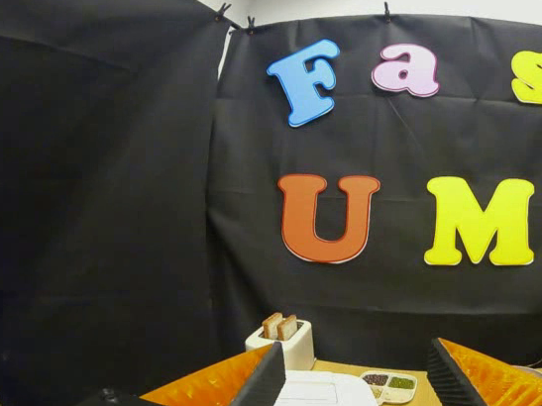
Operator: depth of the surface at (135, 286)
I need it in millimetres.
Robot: 820 mm
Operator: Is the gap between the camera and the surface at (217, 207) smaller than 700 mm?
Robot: No
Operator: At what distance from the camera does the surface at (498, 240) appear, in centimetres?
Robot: 70.2 cm
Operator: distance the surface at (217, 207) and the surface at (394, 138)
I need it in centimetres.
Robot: 61.1 cm
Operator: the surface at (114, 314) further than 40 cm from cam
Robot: Yes
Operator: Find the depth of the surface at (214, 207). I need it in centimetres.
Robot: 104.0 cm
